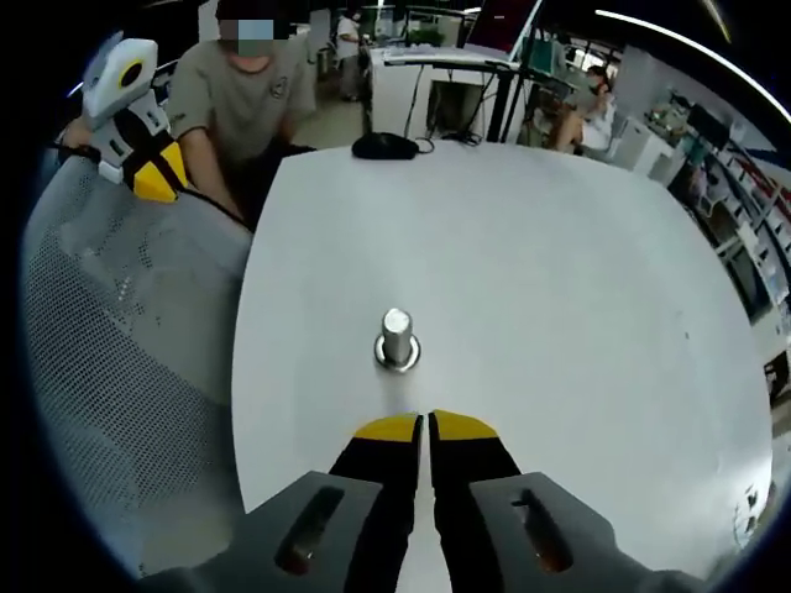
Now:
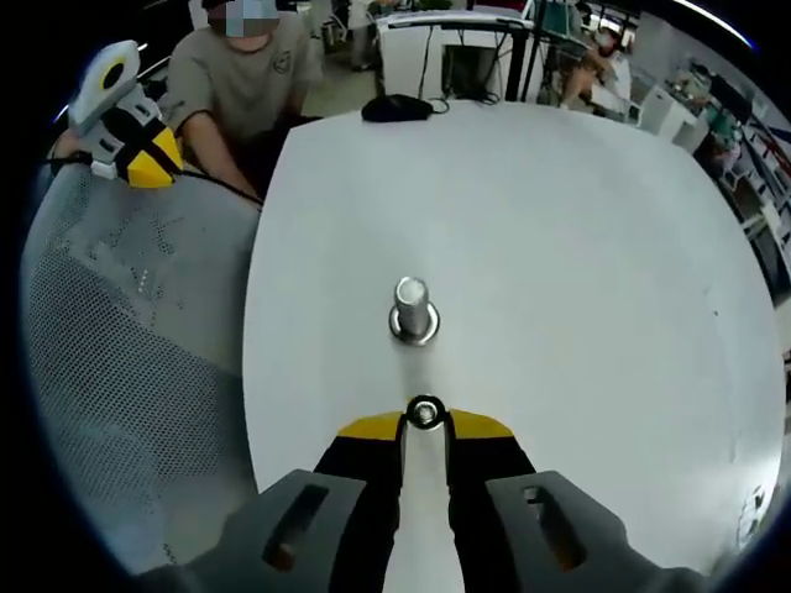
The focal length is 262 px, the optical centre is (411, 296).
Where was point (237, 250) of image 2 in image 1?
[227, 274]
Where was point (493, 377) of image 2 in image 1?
[470, 402]
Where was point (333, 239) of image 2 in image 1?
[321, 270]
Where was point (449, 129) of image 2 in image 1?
[433, 168]
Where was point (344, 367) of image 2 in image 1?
[329, 391]
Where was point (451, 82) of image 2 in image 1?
[436, 119]
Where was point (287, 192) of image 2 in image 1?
[278, 220]
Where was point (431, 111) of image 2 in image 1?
[417, 151]
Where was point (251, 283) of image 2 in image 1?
[240, 306]
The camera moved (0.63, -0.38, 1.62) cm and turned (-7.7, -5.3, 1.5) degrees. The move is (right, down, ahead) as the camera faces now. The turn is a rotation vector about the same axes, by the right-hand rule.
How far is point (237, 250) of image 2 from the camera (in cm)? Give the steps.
Match in image 1: (227, 274)
Lens distortion: too large to triangulate
Estimated depth ≈ 24.9 cm
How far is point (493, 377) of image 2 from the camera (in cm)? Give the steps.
Match in image 1: (470, 402)
Lens distortion: too large to triangulate
Estimated depth ≈ 18.7 cm
